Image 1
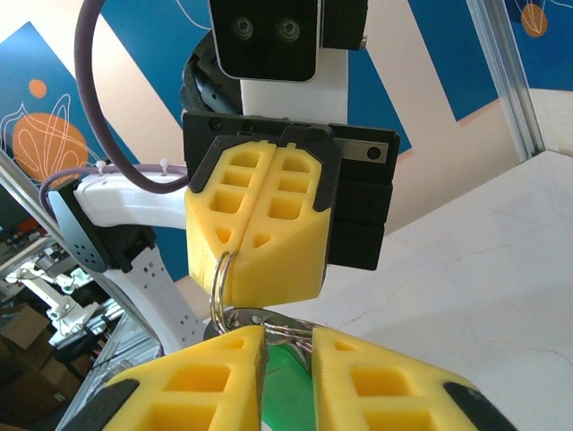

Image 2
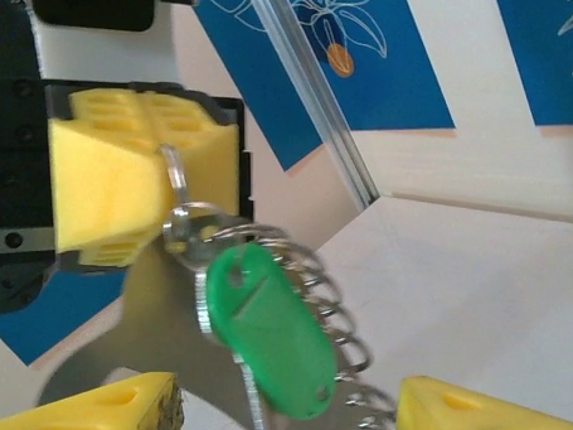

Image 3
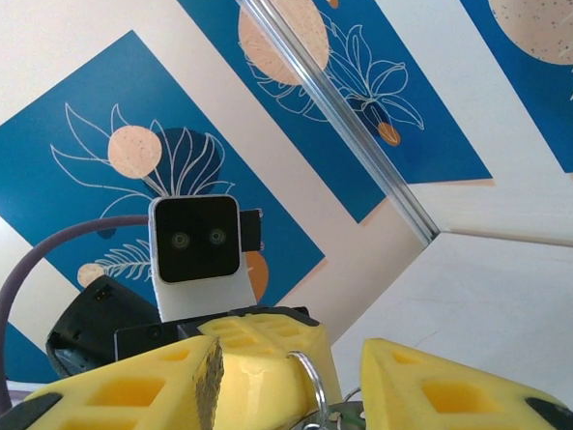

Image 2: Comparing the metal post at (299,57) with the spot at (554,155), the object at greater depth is the metal post at (299,57).
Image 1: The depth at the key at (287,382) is 10.1 cm.
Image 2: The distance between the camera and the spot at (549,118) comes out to 57.8 cm.
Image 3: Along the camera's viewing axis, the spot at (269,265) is 83.0 cm out.
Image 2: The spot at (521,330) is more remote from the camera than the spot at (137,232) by 40.2 cm.
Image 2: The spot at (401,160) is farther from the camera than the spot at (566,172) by 25.2 cm.
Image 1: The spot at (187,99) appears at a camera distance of 24.5 cm.
